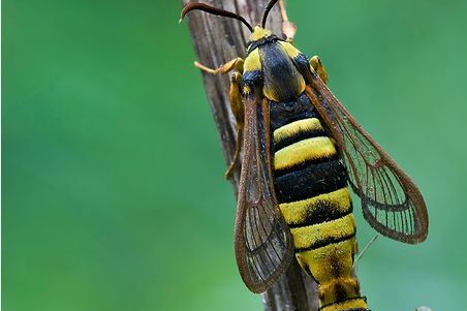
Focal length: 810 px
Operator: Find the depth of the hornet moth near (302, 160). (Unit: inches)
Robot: Approx. 2.8 inches
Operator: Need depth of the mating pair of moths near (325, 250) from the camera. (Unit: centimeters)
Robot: Approx. 7.1 centimeters
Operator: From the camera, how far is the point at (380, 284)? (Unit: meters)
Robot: Approx. 0.096 meters
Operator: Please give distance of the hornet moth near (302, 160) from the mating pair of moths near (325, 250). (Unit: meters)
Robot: Approx. 0.008 meters
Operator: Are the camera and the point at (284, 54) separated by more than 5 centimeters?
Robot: Yes
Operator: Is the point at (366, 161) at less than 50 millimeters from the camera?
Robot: No
